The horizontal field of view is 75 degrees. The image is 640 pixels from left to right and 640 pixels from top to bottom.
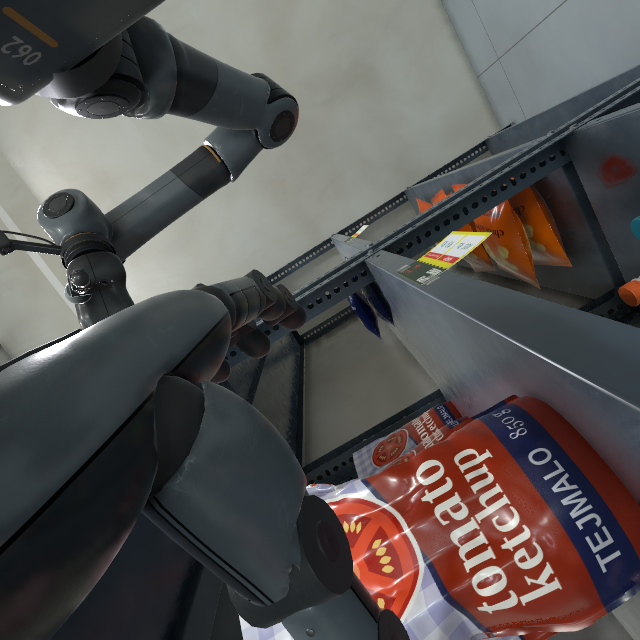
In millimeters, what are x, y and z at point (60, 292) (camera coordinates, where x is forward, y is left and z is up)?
(2128, 1333, 141)

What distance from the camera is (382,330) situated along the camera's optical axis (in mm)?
1673

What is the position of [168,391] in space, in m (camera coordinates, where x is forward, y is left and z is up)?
(0.083, 0.030, -0.014)

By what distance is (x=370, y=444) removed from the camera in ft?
2.81

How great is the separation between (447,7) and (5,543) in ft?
7.92

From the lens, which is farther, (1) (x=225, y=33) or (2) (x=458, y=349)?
(1) (x=225, y=33)

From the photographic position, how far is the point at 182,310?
107 millimetres

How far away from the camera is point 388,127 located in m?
2.01

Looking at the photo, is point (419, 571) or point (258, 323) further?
point (258, 323)

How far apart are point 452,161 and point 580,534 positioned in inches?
80.09

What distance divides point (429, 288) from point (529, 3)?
162.6cm

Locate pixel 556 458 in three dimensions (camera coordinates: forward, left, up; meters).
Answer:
(0.200, -0.114, -0.067)

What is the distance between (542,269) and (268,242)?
52.55 inches

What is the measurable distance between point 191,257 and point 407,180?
1.16 meters

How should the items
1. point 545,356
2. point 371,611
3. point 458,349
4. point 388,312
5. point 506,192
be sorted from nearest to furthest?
point 371,611, point 545,356, point 458,349, point 506,192, point 388,312

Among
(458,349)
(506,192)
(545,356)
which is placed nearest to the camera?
(545,356)

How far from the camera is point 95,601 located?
38.1 centimetres

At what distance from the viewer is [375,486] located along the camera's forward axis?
0.24m

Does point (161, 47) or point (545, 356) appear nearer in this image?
point (545, 356)

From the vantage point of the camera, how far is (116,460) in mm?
65

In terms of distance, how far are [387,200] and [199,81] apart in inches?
65.50

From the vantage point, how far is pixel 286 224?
2.09 meters

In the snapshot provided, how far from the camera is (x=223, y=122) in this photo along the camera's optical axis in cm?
60.0
